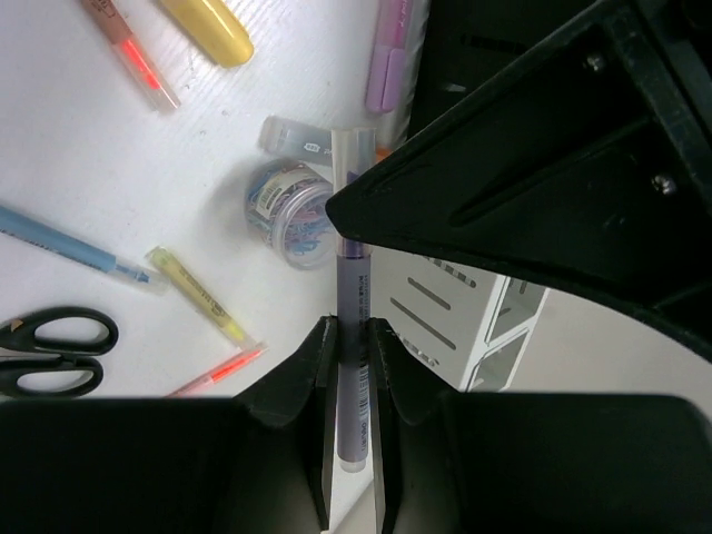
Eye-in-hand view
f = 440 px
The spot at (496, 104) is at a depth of 10.1 cm.
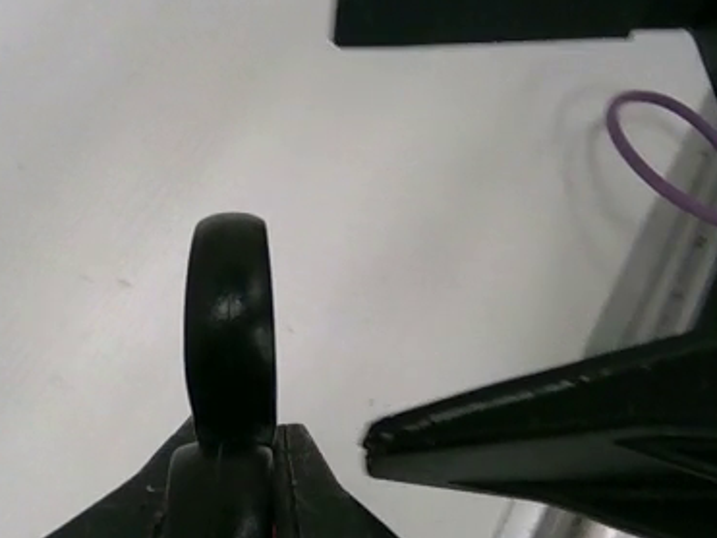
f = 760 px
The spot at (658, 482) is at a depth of 11.3 cm.
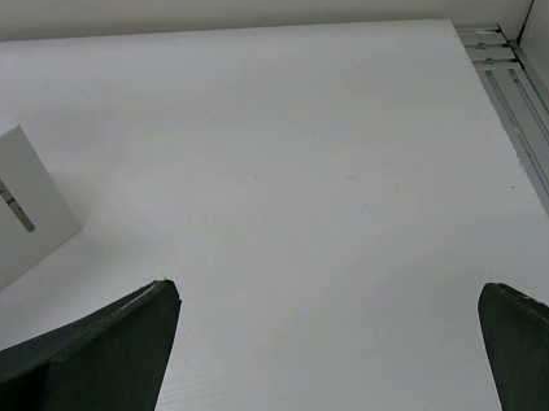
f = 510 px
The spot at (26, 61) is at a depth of 58.7 cm.
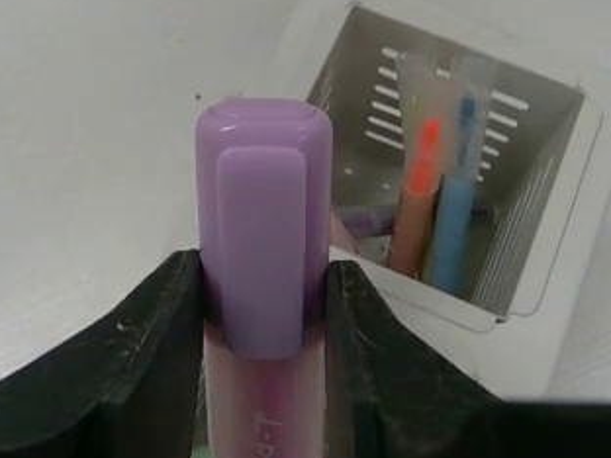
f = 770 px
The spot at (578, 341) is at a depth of 33.0 cm.
